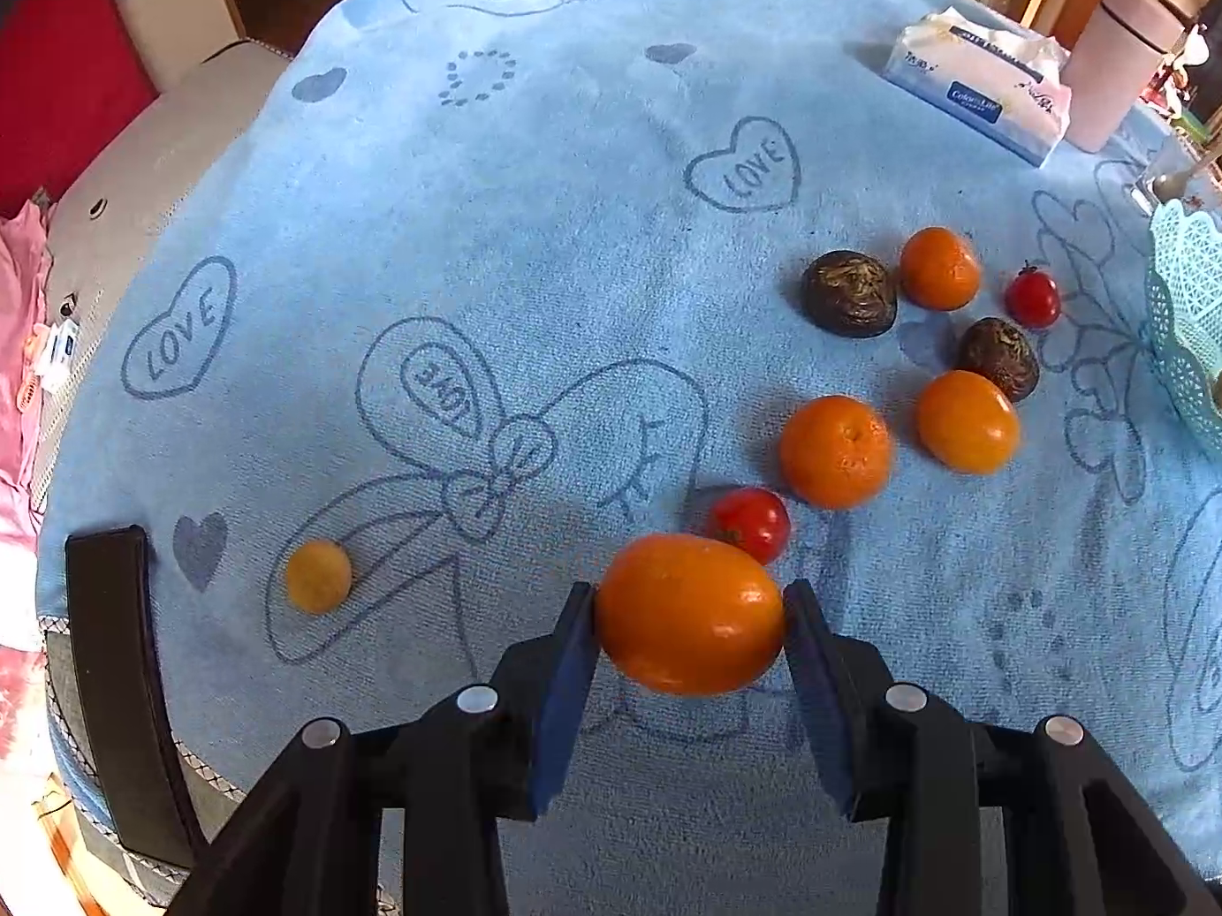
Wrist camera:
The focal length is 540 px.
Q: Along the camera's left-right direction, which way would the red tomato seen at (750, 524) have to move to get closer to the small yellow fruit seen at (319, 574): right or left?
A: left
Q: For someone opposite the camera, to bring the orange fruit seen at (690, 614) closer to the small yellow fruit seen at (319, 574), should I say move it to your left or right?
A: right
